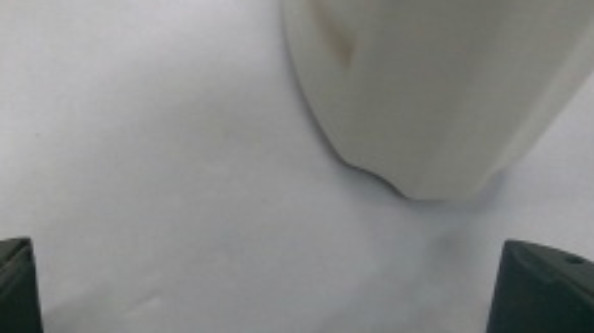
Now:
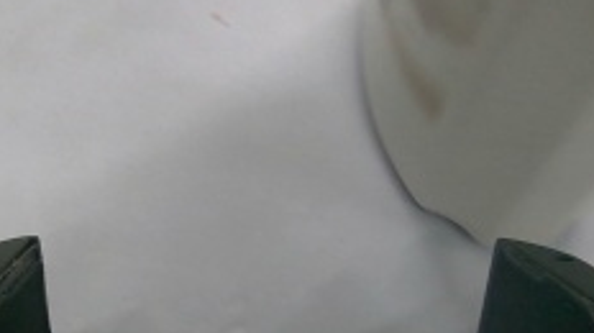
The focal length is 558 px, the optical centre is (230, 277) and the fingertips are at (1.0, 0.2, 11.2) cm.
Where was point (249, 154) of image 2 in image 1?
[168, 116]
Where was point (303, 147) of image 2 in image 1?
[224, 105]
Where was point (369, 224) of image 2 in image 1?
[296, 183]
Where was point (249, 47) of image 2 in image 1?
[167, 3]
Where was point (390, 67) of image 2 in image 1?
[305, 12]
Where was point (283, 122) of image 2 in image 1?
[202, 80]
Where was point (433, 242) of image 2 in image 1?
[365, 200]
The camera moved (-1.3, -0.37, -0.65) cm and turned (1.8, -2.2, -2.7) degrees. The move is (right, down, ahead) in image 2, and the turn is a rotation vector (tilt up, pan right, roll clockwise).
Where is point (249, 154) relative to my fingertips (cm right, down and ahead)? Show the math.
Same point in image 1: (168, 116)
Lens distortion: small
Corrected for the turn = (168, 116) rotated by (-1.8, 2.2, 2.7) degrees = (197, 133)
Parallax in x = 197 - 249 = -52 px
Pixels from centre = 197 - 230 = -33 px
Depth = (focal length · move right - pixels from centre · move ahead) / parallax = (558 · (-1.3) - (-33) · (-0.65)) / (-52) = (-725.4 - 21.45) / (-52) = -746.85 / (-52) = 14.4 cm
Right of the camera = (x - centre x) · depth / focal length = (249 - 230) · 14.4 / 558 = 0.5 cm
Down from the camera = (y - centre y) · depth / focal length = (154 - 277) · 14.4 / 558 = -3.2 cm
From the fingertips = (right, down, depth) - fingertips = (0.5, -3.2, 14.4) - (1.0, 0.2, 11.2) = (-0.5, -3.4, 3.2) cm
If I closed now, would that point be between the fingertips? no
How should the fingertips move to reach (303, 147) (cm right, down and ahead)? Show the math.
Same point in image 1: (224, 105)
Lens distortion: small
Corrected for the turn = (224, 105) rotated by (-1.8, 2.2, 2.7) degrees = (253, 124)
Parallax in x = 253 - 303 = -50 px
Pixels from centre = 253 - 230 = 23 px
Depth = (focal length · move right - pixels from centre · move ahead) / parallax = (558 · (-1.3) - 23 · (-0.65)) / (-50) = (-725.4 - (-14.95)) / (-50) = -710.45 / (-50) = 14.2 cm
Right of the camera = (x - centre x) · depth / focal length = (303 - 230) · 14.2 / 558 = 1.9 cm
Down from the camera = (y - centre y) · depth / focal length = (147 - 277) · 14.2 / 558 = -3.3 cm
From the fingertips = (right, down, depth) - fingertips = (1.9, -3.3, 14.2) - (1.0, 0.2, 11.2) = (0.9, -3.5, 3.0) cm
If I closed now, would that point be between the fingertips? no
